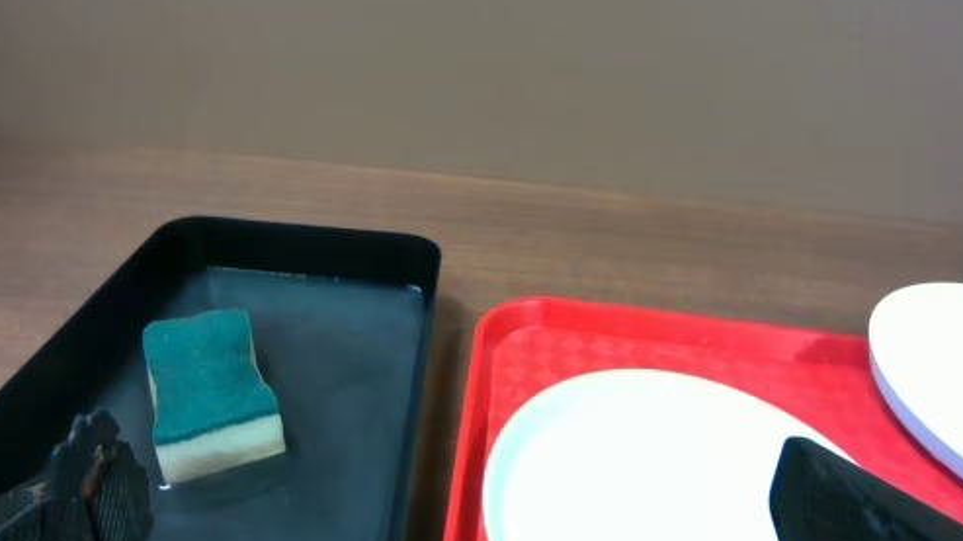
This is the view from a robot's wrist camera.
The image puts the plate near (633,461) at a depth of 12.4 inches.
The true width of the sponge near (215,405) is 1.9 inches.
